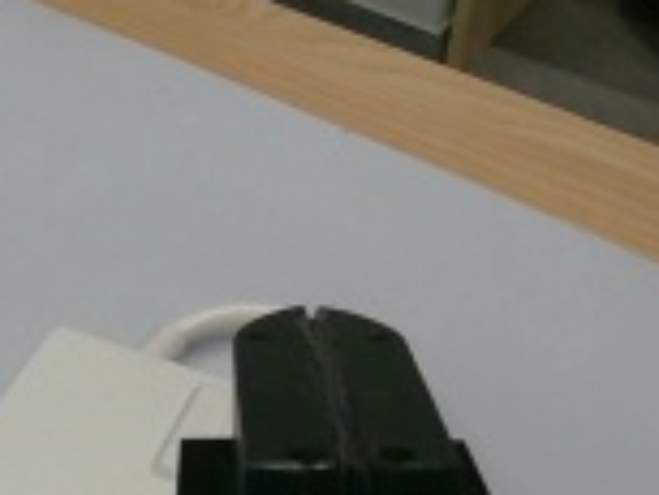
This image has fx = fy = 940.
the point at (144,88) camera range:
36.5 cm.
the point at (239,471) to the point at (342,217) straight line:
23.8 cm.
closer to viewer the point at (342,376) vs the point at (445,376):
The point at (342,376).
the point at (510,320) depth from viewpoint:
28.9 cm.
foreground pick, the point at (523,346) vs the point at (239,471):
The point at (239,471).
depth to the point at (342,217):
31.8 cm.
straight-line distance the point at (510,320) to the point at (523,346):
1.1 cm.
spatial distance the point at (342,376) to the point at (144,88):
29.0 cm.
